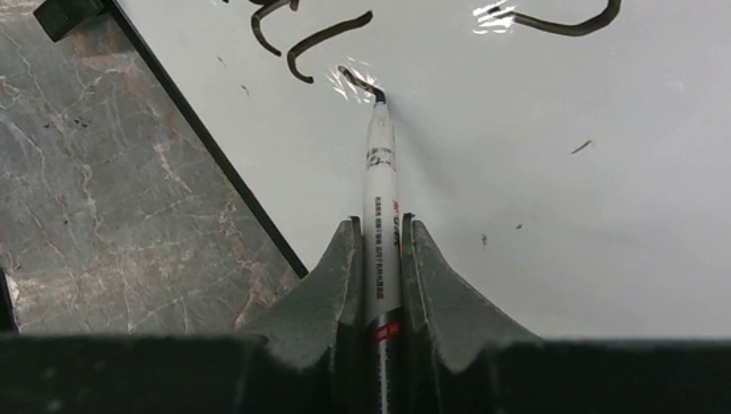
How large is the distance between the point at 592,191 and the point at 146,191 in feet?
0.583

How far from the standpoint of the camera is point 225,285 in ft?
0.843

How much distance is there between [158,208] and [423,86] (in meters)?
0.133

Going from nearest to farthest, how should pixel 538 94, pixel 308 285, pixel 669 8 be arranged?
pixel 308 285
pixel 669 8
pixel 538 94

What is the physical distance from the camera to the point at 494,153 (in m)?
0.179

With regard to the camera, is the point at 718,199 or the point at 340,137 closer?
the point at 718,199

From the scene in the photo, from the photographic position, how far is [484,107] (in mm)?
173

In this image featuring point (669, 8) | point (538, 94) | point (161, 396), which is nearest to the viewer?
point (161, 396)

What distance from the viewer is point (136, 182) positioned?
244 millimetres

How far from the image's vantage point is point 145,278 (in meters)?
0.250

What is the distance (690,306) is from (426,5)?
0.125 meters

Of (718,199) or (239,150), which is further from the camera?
(239,150)

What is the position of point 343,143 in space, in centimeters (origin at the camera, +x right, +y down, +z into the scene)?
(-0.8, -2.3, 19.9)

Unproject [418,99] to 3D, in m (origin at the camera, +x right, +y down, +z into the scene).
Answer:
(0.017, -0.035, 0.180)

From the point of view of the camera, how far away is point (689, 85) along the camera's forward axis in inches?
5.77

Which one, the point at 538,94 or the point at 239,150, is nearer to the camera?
the point at 538,94

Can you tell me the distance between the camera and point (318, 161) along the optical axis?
0.207 metres

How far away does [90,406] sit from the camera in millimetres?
34

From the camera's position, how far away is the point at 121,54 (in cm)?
23.6

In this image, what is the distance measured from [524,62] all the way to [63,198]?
191mm

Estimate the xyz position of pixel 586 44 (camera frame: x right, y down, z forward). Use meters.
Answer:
(0.062, -0.045, 0.152)

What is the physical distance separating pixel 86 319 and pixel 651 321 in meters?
0.220

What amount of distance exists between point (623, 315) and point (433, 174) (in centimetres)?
7.9
